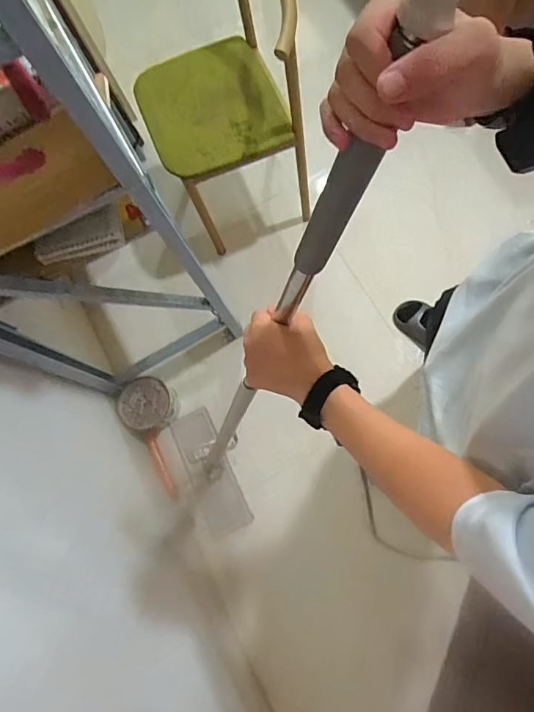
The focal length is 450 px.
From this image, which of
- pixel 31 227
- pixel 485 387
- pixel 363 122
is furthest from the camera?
pixel 31 227

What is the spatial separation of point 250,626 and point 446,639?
0.525 meters

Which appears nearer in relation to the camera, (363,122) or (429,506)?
(363,122)

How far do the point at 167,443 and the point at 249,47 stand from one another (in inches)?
44.87

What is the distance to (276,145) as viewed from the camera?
44.88 inches

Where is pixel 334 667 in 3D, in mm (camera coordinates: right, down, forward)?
(198, 806, 1205)

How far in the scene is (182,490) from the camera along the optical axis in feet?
4.298

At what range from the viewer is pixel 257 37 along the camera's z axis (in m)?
1.223

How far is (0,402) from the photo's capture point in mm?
874

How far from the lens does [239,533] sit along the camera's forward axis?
126.7 centimetres

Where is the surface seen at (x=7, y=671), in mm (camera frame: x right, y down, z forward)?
(-303, 383, 631)

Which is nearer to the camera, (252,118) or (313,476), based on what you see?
(252,118)

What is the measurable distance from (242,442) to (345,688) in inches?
26.74

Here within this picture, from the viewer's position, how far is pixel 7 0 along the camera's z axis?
430 millimetres

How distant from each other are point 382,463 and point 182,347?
1060 millimetres

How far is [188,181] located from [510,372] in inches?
39.97

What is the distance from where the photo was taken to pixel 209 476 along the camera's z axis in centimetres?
133.9

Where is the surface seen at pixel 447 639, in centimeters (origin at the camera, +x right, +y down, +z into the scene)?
(50.3, 76.1, 119.7)

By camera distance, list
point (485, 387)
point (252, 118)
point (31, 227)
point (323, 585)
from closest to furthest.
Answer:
point (485, 387) < point (31, 227) < point (252, 118) < point (323, 585)

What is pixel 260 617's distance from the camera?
48.40 inches

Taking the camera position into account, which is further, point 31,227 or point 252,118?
point 252,118

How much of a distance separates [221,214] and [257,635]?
130.7 cm

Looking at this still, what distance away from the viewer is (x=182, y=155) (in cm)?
114.9
